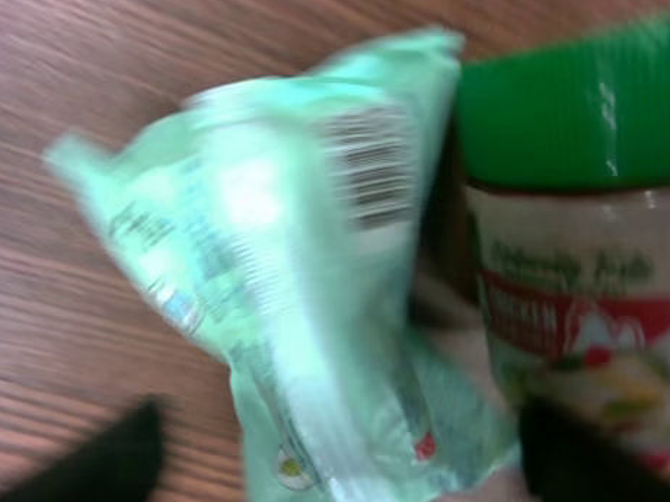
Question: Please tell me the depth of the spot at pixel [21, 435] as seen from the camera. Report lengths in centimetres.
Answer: Roughly 13.8 centimetres.

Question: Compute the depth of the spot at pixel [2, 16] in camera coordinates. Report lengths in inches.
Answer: Roughly 4.3 inches.

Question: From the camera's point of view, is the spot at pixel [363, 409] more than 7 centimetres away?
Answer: Yes.

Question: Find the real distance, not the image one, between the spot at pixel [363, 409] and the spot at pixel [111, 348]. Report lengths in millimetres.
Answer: Estimated: 76 millimetres.

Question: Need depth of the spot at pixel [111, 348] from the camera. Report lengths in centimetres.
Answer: Around 13.5 centimetres.

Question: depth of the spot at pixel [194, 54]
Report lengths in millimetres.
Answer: The spot at pixel [194, 54] sits about 117 millimetres away.

